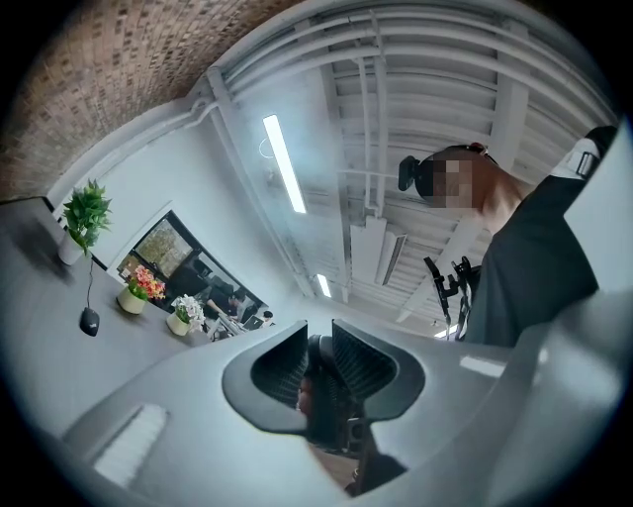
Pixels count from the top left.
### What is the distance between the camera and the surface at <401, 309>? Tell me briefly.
379 cm from the camera.

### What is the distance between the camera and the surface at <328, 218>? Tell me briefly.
257 cm from the camera.

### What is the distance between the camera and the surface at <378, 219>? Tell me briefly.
184 cm from the camera.

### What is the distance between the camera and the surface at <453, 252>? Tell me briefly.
174 cm from the camera.

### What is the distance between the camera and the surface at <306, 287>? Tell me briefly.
476 cm from the camera.

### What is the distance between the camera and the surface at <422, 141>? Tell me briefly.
115 cm from the camera.

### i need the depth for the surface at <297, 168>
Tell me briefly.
Estimated at 218 cm.

